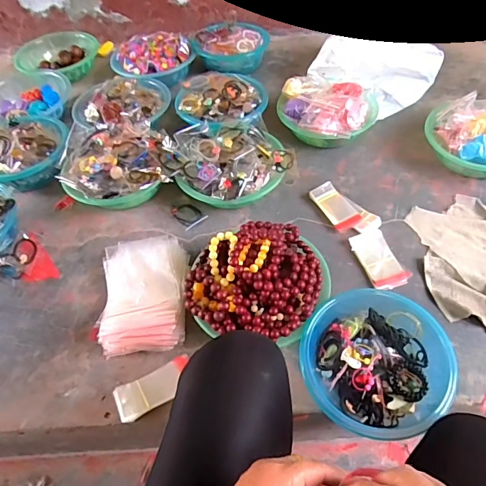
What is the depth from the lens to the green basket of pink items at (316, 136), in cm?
98.8
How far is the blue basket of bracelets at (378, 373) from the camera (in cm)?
63.7
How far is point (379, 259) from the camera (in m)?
0.78
